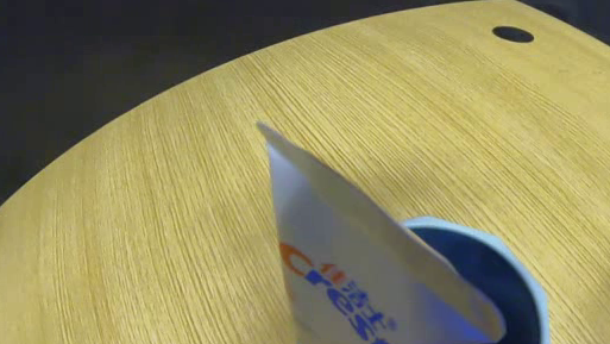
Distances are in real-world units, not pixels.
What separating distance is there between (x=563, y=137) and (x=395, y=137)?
0.13 meters

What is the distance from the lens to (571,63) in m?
0.33

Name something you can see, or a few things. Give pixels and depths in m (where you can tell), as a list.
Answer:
- wooden desktop (121, 262): 0.255 m
- white cup (520, 293)
- white toothpaste tube (348, 274)

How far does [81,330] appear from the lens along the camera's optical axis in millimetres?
225

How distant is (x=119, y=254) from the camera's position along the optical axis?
10.27 inches

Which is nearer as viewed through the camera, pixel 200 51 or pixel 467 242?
pixel 467 242

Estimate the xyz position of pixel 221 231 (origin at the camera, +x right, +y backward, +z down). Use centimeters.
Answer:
(-5.6, -24.9, 4.2)

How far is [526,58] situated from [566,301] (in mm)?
298

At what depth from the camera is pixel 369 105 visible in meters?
0.31

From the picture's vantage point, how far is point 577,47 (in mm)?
361

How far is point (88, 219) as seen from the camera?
302 mm

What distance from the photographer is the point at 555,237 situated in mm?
191

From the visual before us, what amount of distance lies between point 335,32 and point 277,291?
0.35m

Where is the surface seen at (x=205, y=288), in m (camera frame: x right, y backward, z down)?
(-0.064, -0.221, 0.076)

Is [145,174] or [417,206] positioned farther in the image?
[145,174]

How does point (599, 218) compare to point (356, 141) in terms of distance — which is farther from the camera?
point (356, 141)

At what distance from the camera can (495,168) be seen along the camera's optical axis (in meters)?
0.24

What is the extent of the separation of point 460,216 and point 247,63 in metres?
0.31
